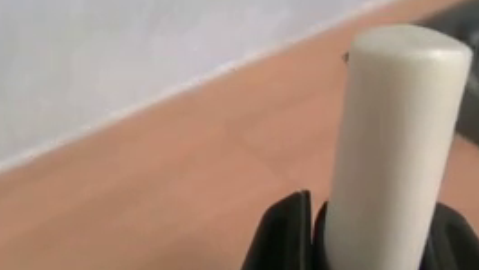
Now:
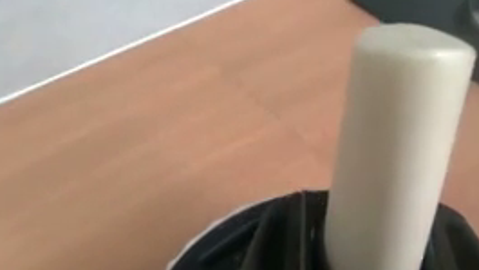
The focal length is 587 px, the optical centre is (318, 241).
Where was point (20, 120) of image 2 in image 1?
[40, 175]
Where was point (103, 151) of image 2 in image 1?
[118, 204]
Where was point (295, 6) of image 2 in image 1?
[295, 67]
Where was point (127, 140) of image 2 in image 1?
[140, 193]
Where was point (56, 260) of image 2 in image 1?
out of view
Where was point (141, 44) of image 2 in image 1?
[153, 104]
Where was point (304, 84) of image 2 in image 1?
[304, 140]
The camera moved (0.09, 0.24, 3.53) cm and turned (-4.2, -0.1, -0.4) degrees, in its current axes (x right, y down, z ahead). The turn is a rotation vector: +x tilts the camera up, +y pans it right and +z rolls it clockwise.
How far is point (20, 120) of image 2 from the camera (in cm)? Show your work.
Same point in image 1: (40, 175)
Lens distortion: small
With the camera's turn undone = (40, 175) rotated by (4.2, 0.1, 0.4) degrees = (39, 129)
Disparity in x = 39 - 20 = 19 px
Pixels from centre = 39 - 318 = -279 px
Depth = (focal length × move right - pixels from centre × move ahead) / disparity = (587 × 0.09 - (-279) × 3.53) / 19 = (52.83 - (-984.87)) / 19 = 1037.7 / 19 = 54.6 cm
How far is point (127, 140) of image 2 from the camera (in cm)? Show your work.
Same point in image 1: (140, 193)
Lens distortion: small
With the camera's turn undone = (140, 193) rotated by (4.2, 0.1, 0.4) degrees = (140, 148)
Disparity in x = 140 - 127 = 13 px
Pixels from centre = 140 - 318 = -178 px
Depth = (focal length × move right - pixels from centre × move ahead) / disparity = (587 × 0.09 - (-178) × 3.53) / 13 = (52.83 - (-628.34)) / 13 = 681.17 / 13 = 52.4 cm
